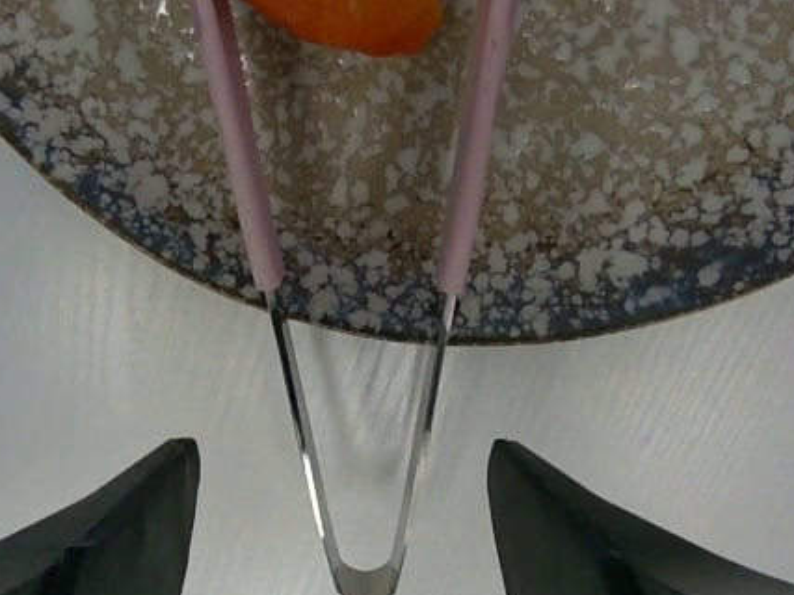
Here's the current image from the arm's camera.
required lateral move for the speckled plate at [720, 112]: right
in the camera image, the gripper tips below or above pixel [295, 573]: above
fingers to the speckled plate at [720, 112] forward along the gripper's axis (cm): 6.2
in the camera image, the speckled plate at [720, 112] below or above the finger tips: above
